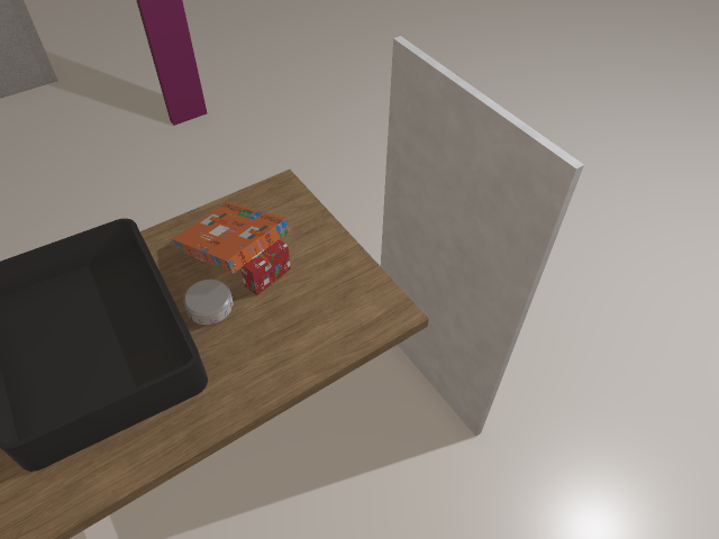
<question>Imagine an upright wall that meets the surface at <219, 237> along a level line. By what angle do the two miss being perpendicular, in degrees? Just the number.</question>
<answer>22</answer>
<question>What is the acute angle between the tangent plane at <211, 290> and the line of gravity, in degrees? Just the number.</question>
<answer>90</answer>
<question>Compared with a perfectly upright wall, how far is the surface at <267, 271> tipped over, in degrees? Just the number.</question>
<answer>0</answer>
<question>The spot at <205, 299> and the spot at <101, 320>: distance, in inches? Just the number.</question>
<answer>7.5</answer>
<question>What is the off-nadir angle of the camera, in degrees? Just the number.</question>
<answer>40</answer>
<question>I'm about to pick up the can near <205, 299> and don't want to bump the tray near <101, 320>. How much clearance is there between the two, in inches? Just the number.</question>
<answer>0.6</answer>
